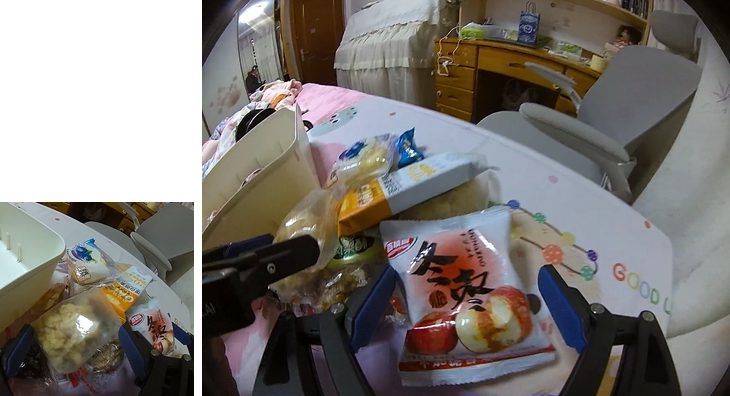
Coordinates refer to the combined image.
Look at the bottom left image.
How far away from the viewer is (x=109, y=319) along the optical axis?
121 mm

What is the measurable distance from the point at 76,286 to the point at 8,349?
109 millimetres

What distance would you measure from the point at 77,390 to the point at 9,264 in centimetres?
20.5

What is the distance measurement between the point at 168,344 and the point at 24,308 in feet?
0.68

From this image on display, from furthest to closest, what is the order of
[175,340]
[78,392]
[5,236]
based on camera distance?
[175,340]
[5,236]
[78,392]

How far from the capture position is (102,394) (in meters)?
0.14

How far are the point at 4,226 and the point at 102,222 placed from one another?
143.8 centimetres

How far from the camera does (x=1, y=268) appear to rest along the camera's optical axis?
0.15m

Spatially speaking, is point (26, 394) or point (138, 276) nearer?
point (26, 394)

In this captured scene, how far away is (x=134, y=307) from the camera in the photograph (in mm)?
170

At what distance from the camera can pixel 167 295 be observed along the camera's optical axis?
0.32 m

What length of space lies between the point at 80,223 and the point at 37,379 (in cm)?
35.4

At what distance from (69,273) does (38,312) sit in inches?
2.51

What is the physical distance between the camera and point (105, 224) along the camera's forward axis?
1323mm

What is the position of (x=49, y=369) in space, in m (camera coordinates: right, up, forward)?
(-0.051, -0.082, 0.123)

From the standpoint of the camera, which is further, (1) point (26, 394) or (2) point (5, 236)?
(2) point (5, 236)

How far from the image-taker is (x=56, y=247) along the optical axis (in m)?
0.11

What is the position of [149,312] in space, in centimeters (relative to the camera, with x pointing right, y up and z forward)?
(7.6, -2.0, 17.2)

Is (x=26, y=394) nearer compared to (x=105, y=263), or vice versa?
(x=26, y=394)

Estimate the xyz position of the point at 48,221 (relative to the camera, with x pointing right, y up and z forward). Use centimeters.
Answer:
(-11.2, 19.1, 25.2)

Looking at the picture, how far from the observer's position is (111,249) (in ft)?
0.96

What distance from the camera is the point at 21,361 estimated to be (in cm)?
7.3

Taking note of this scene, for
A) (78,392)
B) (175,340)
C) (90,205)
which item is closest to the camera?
(78,392)
